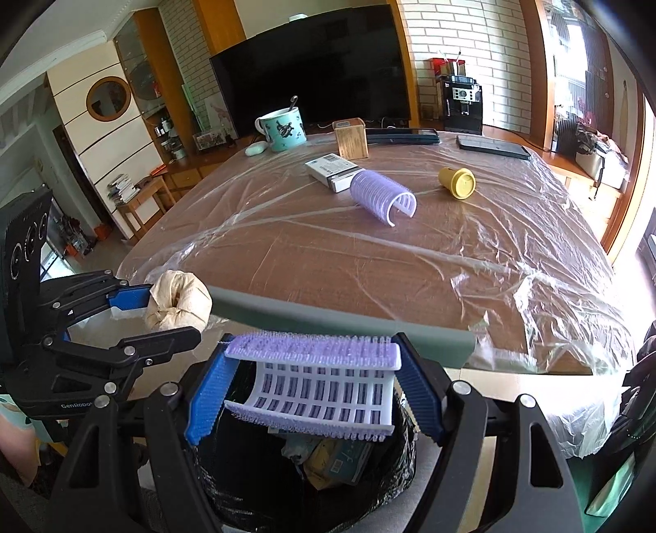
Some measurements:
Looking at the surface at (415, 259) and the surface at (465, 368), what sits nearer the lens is the surface at (465, 368).
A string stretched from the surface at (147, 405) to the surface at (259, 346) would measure 53 millimeters.
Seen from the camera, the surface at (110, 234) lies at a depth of 2714 millimeters.
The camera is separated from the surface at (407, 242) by 220 millimeters.
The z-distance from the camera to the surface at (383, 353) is 91 millimeters.
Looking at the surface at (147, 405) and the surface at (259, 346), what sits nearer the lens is the surface at (147, 405).
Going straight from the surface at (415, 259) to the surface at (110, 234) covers 3986 millimeters.
